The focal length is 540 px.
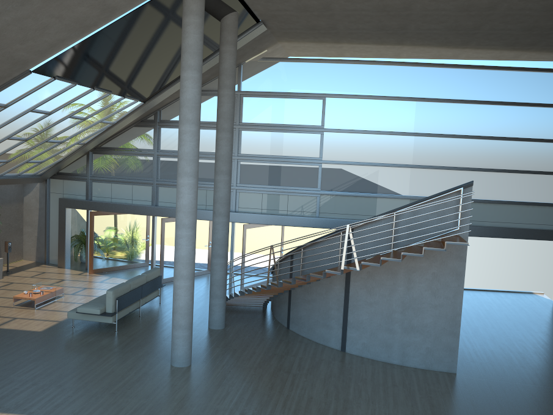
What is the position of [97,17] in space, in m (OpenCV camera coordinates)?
(-3.03, -3.22, 9.15)

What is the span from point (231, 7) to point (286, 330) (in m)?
7.11

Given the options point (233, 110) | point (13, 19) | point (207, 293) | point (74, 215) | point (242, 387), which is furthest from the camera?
point (74, 215)

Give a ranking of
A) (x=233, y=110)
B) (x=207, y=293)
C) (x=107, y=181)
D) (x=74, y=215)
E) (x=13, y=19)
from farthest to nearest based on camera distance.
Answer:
(x=74, y=215) > (x=107, y=181) > (x=207, y=293) > (x=233, y=110) > (x=13, y=19)

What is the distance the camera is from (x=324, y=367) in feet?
33.5

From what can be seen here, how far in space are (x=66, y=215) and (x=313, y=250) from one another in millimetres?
9466

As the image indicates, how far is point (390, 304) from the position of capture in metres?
10.5

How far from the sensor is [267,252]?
54.6 feet

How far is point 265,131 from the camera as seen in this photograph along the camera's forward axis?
51.2 feet

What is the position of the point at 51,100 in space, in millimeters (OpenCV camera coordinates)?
(-4863, -2306, 11619)

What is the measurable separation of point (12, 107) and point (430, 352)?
965 cm

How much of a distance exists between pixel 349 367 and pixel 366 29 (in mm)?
8005

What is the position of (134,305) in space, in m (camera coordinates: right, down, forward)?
(-3.31, 2.27, 12.51)

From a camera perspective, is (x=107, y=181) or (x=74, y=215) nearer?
(x=107, y=181)

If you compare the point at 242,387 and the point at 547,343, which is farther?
the point at 547,343

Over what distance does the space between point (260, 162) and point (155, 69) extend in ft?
14.0

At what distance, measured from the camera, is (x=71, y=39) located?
31.1 ft

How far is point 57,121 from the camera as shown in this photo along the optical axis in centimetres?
1307

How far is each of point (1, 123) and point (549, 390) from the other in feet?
39.7

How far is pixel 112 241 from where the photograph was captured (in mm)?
17350

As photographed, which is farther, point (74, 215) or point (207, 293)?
point (74, 215)

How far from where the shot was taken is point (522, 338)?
12.6 meters

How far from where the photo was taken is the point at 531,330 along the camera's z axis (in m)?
13.3
